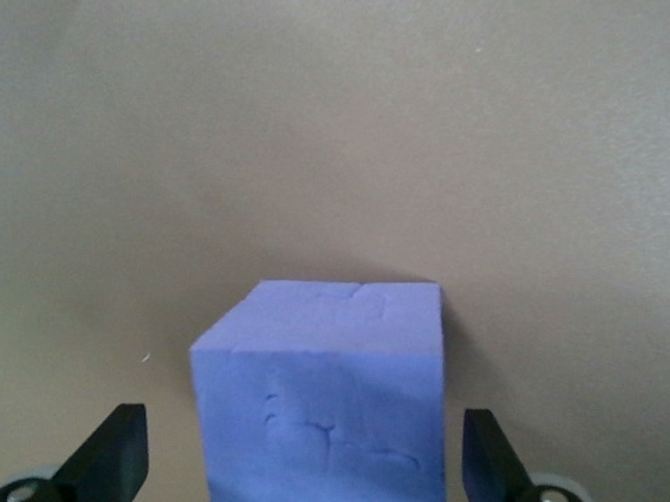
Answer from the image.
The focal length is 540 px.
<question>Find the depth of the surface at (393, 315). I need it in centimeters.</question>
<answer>14.6 cm.</answer>
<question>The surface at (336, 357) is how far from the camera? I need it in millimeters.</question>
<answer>122 mm.</answer>
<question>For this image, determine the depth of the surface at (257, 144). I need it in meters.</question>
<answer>0.178 m.</answer>
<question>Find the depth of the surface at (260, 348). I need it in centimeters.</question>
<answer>12.4 cm.</answer>
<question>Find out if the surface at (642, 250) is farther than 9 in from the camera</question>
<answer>No.</answer>
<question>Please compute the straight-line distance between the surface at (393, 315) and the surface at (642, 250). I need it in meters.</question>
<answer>0.081 m.</answer>
